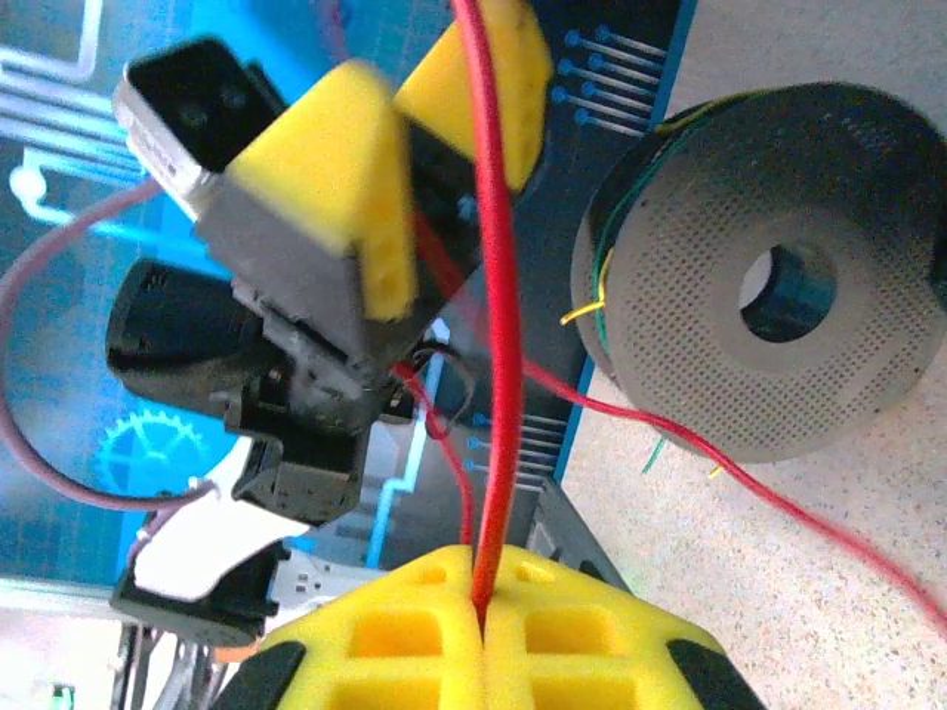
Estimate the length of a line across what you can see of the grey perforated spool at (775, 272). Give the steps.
True span ~ 19.5 cm
Opposite edges: (773, 461), (777, 92)
Span in the image = sqrt((777 - 773)**2 + (461 - 92)**2) = 369 px
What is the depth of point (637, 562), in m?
0.582
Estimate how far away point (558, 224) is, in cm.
81.3
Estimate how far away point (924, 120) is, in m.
0.277
